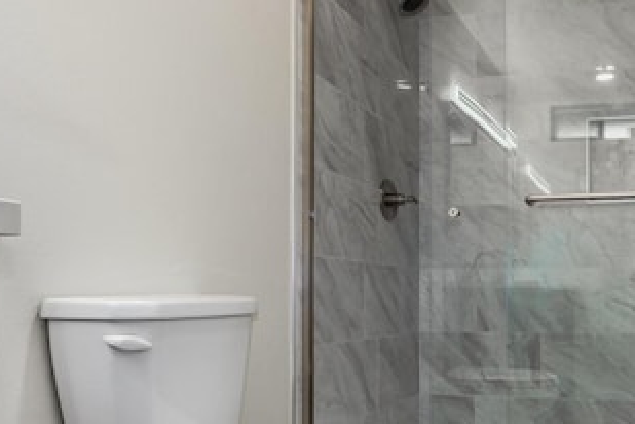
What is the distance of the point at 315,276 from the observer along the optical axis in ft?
8.83

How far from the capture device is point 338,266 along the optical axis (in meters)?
2.83

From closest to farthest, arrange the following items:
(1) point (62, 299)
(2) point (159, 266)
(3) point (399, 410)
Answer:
1. (1) point (62, 299)
2. (2) point (159, 266)
3. (3) point (399, 410)

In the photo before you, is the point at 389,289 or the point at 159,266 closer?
the point at 159,266

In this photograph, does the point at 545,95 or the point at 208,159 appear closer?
the point at 208,159

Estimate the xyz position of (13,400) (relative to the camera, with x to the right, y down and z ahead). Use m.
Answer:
(-0.51, 0.32, 1.55)

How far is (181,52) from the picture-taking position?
2.05m

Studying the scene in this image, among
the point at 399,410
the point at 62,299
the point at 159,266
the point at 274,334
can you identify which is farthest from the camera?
the point at 399,410

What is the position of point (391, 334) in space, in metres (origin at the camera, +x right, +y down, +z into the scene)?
(0.26, 0.43, 3.07)

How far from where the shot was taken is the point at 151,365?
5.34 feet

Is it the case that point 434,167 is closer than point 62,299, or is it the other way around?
point 62,299

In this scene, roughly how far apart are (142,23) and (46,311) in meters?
0.66

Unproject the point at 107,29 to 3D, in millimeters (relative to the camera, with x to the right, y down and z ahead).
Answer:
(-402, -353, 1806)

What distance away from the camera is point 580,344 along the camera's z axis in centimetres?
284

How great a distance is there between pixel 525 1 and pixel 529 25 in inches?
3.2

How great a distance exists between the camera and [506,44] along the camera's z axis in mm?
2953

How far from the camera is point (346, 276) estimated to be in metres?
2.88

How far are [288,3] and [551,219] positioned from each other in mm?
1087

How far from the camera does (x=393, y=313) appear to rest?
3.09 meters

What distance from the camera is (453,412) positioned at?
2999mm

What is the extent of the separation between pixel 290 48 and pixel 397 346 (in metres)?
1.10

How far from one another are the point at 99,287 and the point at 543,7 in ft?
6.07

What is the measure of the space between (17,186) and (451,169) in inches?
68.6
